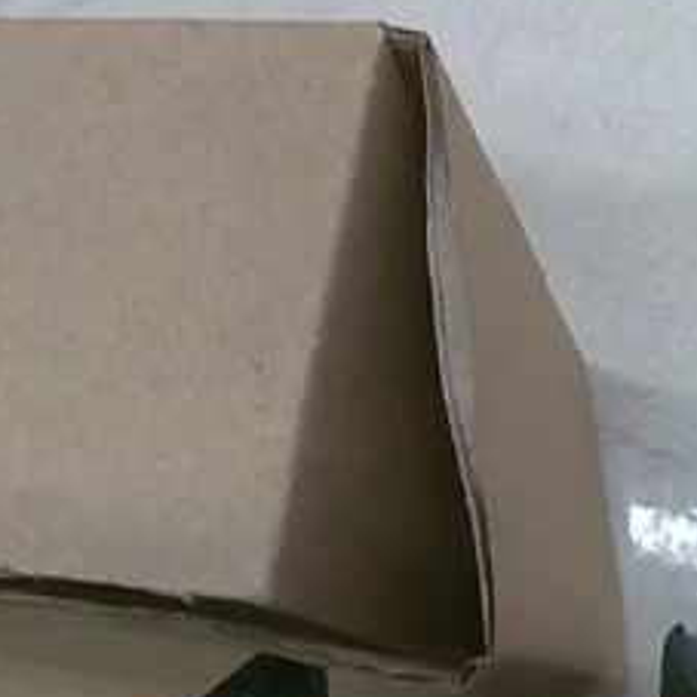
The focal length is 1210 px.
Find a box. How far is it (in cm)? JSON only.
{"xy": [84, 314], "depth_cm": 9.5}
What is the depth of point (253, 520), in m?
0.087
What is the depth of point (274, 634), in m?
0.102
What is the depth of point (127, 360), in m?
0.093
